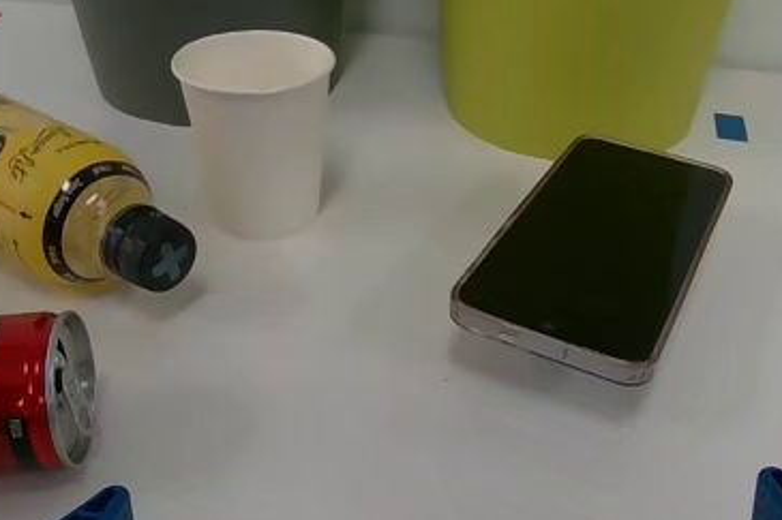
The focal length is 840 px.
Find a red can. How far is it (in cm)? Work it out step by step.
Position in the image: (3, 390)
Edge pixels: (14, 315), (14, 467)
Span in the image = 467 - 315 = 152 px
Actual span ~ 4.8 cm
Depth = focal length * actual span / span in the image = 840 * 4.8 / 152 = 26.5 cm
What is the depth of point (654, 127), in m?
0.49
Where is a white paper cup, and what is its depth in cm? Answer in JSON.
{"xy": [256, 129], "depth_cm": 36.3}
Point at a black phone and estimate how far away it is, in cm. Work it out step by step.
Position in the image: (596, 253)
Edge pixels: (510, 215), (689, 289)
Span in the image = sqrt((689 - 510)**2 + (289 - 215)**2) = 194 px
Actual span ~ 8.1 cm
Depth = focal length * actual span / span in the image = 840 * 8.1 / 194 = 35.1 cm
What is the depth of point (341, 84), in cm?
56.6
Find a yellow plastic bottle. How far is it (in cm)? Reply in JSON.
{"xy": [28, 204], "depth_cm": 33.4}
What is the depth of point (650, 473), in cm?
29.8
